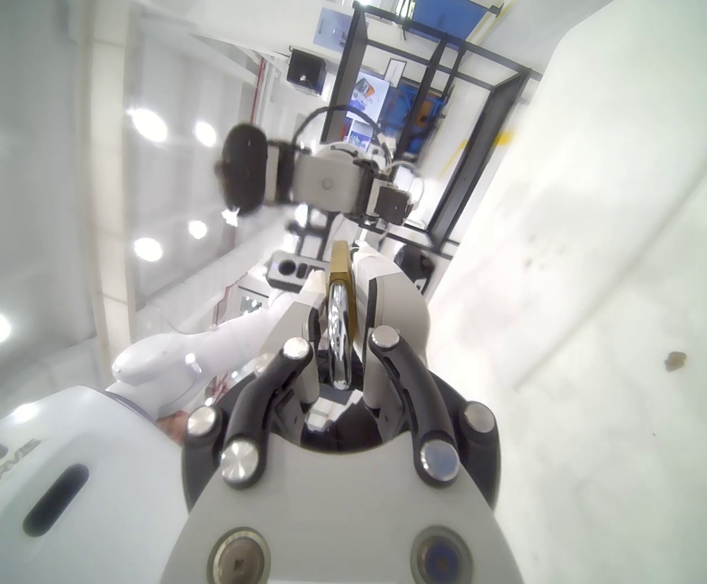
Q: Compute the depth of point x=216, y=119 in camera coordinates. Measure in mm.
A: Its depth is about 4398 mm.
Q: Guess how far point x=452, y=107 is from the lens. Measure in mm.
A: Looks like 3601 mm.
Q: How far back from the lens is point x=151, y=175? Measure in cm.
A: 374.2 cm or so.
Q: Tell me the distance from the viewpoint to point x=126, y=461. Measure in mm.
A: 273 mm.
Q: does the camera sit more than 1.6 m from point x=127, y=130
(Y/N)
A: Y
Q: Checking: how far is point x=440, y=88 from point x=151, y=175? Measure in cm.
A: That's roughly 438.0 cm.
